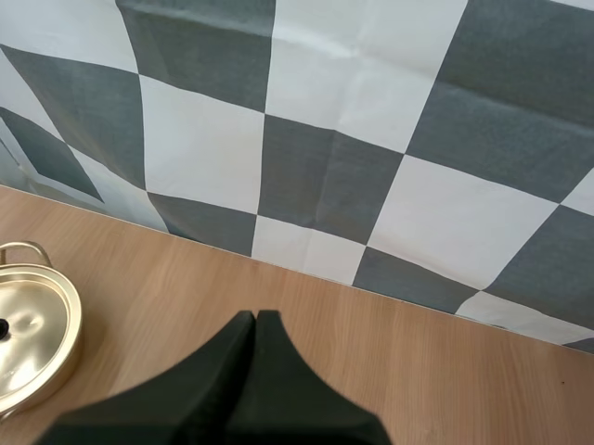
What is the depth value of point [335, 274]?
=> ~54.4 cm
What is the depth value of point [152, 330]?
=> ~47.3 cm
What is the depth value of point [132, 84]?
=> ~41.6 cm
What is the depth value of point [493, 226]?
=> ~39.5 cm
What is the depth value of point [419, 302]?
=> ~53.5 cm
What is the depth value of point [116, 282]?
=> ~50.6 cm
